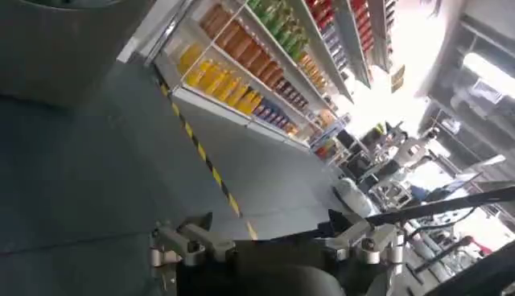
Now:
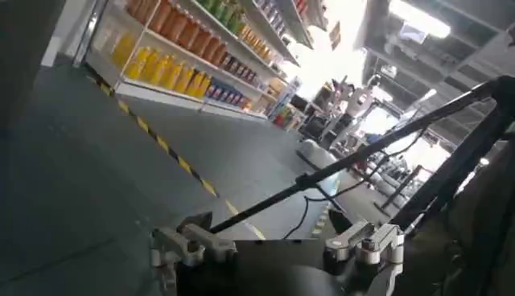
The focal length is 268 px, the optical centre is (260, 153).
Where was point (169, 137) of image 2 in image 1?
[209, 146]
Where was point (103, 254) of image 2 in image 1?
[116, 246]
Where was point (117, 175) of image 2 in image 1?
[151, 173]
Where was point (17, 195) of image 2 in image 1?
[61, 171]
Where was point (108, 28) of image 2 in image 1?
[180, 37]
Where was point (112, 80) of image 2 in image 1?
[172, 83]
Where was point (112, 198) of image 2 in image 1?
[140, 193]
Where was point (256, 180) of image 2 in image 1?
[283, 208]
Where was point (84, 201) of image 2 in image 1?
[115, 191]
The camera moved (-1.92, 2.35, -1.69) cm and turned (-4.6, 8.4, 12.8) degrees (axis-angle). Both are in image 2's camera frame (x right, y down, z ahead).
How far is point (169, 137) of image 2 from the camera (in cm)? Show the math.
In image 1: (209, 146)
Lens distortion: small
Without the rotation = (209, 146) rotated by (4.6, -8.4, -12.8) degrees = (164, 140)
Shift in x = 164 − 169 = -5 px, too small to triangulate
Estimated depth ≈ 162.4 cm
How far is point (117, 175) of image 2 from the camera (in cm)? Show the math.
In image 1: (151, 173)
Lens distortion: small
Without the rotation = (151, 173) rotated by (4.6, -8.4, -12.8) degrees = (109, 182)
Shift in x = 109 − 117 = -8 px, too small to triangulate
Estimated depth ≈ 100.4 cm
